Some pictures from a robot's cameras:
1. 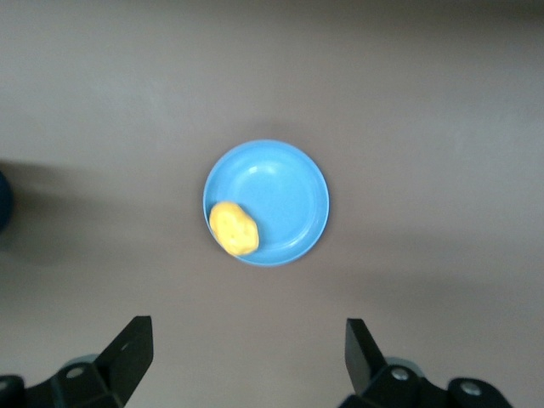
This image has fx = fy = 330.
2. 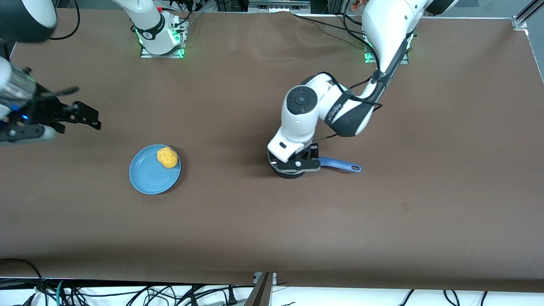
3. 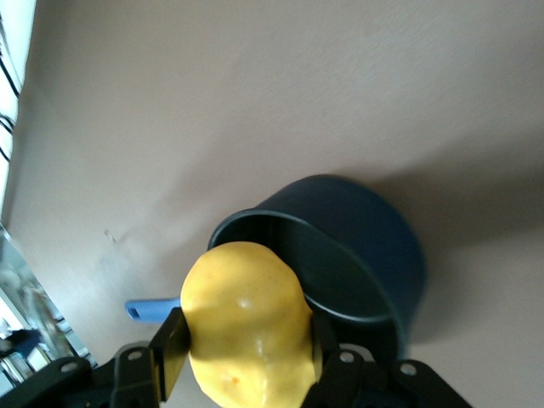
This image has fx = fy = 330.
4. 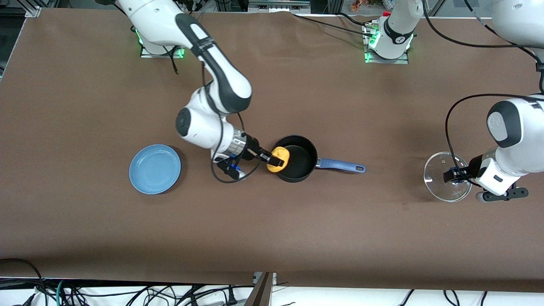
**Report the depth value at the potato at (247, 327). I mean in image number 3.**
About 13.0 cm

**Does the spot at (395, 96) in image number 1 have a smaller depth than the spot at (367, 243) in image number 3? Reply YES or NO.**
NO

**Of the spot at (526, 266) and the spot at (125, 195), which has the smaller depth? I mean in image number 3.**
The spot at (526, 266)

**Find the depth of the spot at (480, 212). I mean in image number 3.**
About 23.1 cm

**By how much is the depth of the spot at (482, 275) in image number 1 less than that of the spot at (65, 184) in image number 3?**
8.8 cm

